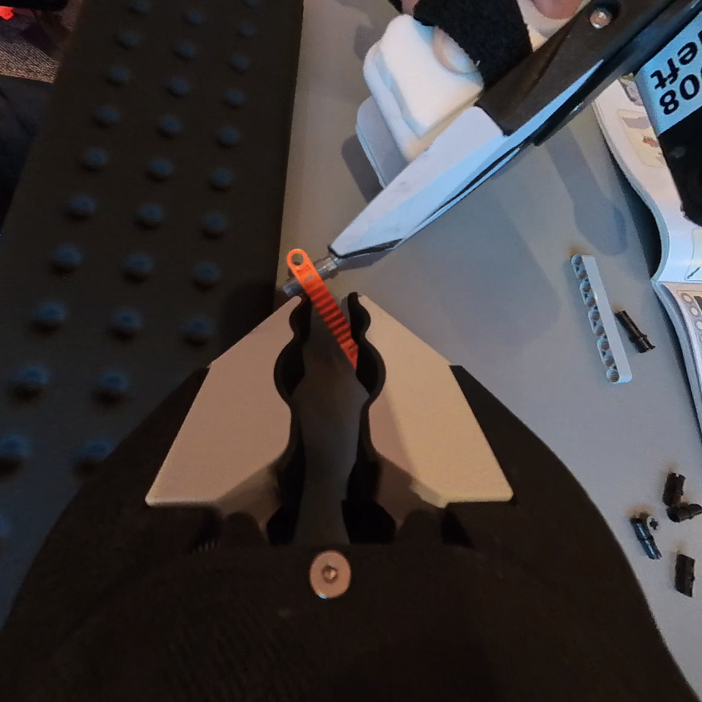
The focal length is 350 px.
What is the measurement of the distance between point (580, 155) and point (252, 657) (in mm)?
291

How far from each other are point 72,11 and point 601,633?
1.543 meters

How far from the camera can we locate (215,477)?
68 mm

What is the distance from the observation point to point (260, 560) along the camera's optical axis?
0.053 meters

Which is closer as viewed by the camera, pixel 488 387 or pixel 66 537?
pixel 66 537

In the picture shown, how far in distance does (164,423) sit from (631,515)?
20.7cm

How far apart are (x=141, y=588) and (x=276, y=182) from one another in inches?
5.72

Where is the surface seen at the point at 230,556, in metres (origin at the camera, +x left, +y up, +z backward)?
(0.018, -0.030, -0.054)

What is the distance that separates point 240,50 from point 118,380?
159mm

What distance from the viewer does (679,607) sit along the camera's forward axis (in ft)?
0.567

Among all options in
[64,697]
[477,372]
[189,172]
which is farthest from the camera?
[477,372]

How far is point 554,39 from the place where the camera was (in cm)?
10.2

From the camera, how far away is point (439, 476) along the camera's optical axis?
0.070 meters

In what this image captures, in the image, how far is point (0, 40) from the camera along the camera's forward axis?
2.767ft

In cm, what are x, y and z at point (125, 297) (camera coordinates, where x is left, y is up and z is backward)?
(8.0, 1.9, -12.1)

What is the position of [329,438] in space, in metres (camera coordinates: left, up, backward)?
(0.009, -0.036, -0.150)

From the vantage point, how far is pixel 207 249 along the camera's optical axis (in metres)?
0.132

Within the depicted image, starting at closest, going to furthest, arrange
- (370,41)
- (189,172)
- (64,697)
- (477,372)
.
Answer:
1. (64,697)
2. (189,172)
3. (477,372)
4. (370,41)

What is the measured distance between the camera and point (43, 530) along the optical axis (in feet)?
0.335

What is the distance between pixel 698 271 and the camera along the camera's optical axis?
0.706 ft

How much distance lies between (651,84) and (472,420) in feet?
0.599

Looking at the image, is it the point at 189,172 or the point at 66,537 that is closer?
the point at 66,537
